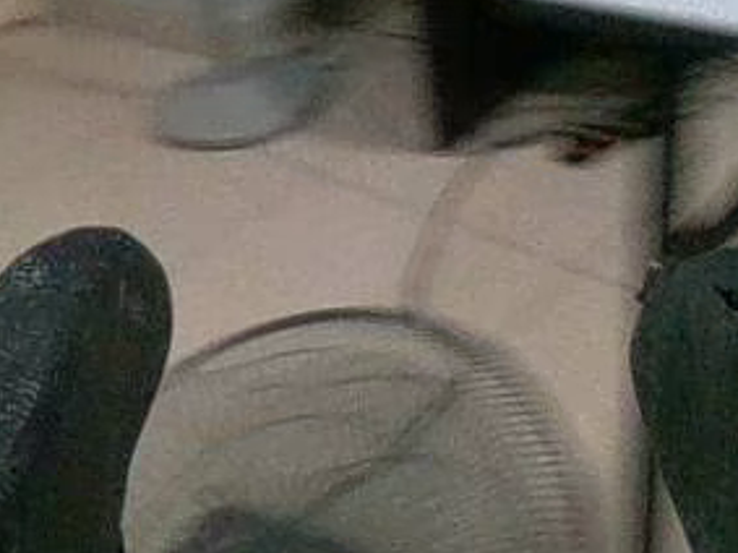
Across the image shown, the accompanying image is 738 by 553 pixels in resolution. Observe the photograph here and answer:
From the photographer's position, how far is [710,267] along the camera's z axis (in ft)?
0.308

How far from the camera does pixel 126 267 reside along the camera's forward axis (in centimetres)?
9.3

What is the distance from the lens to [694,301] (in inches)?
3.64

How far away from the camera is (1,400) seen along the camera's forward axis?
0.069 meters

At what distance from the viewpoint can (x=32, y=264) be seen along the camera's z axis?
0.090 meters
